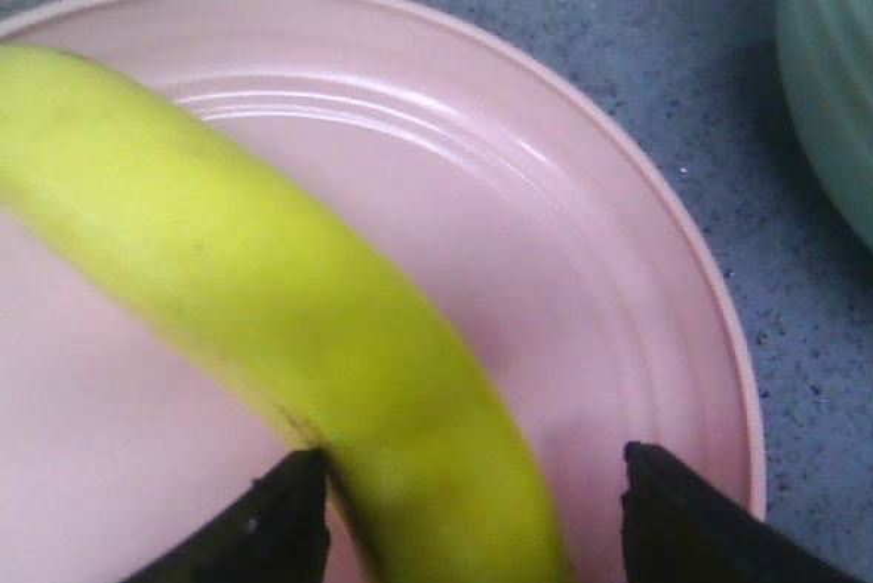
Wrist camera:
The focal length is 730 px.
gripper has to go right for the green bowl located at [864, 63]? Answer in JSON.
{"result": true}
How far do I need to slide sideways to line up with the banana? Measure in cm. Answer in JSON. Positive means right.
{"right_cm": -4.6}
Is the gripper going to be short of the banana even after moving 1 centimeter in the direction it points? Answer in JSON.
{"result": true}
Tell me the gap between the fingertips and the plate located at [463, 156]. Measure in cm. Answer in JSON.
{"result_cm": 10.2}
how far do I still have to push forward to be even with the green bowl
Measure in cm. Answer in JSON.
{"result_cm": 4.5}
